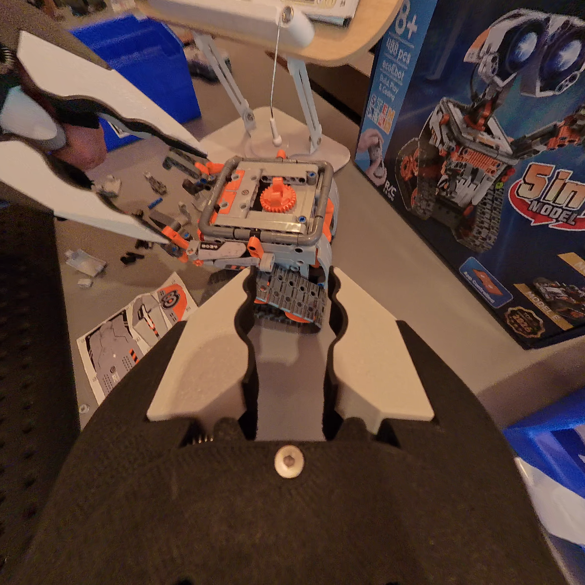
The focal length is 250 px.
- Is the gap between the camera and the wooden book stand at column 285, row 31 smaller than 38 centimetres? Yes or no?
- Yes.
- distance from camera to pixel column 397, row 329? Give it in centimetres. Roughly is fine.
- About 9 centimetres from the camera.
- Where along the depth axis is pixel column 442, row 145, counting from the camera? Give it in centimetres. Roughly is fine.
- Estimated at 23 centimetres.
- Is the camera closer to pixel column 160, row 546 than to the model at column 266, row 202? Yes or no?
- Yes.
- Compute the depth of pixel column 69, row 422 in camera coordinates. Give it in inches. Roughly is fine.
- 9 inches, roughly.
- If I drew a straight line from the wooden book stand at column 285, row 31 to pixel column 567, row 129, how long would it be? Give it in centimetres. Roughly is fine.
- About 22 centimetres, straight-line.
